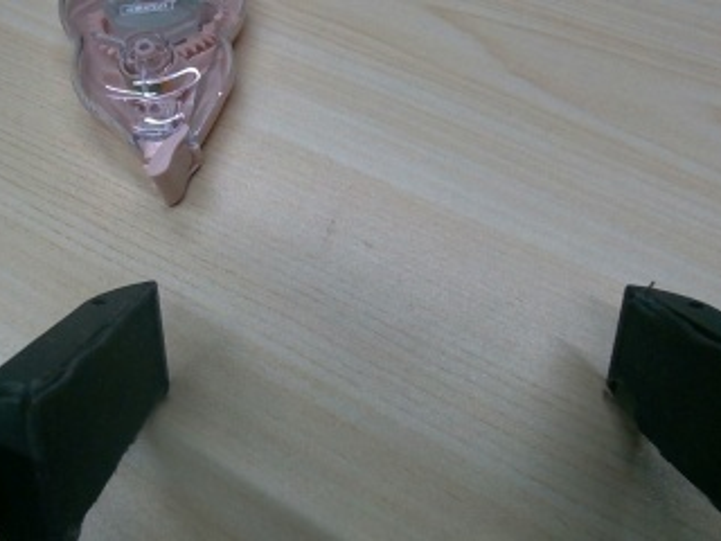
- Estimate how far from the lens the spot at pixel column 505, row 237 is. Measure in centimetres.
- It's about 11.5 centimetres away.
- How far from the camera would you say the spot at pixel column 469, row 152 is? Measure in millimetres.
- I'd estimate 126 millimetres.
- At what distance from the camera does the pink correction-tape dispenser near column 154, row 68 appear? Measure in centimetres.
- Maybe 12.5 centimetres.
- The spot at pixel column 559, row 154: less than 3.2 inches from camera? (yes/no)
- no
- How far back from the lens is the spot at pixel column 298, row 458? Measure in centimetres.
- The spot at pixel column 298, row 458 sits about 9.1 centimetres away.
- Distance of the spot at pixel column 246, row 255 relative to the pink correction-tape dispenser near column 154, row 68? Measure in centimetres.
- Estimated: 5.8 centimetres.
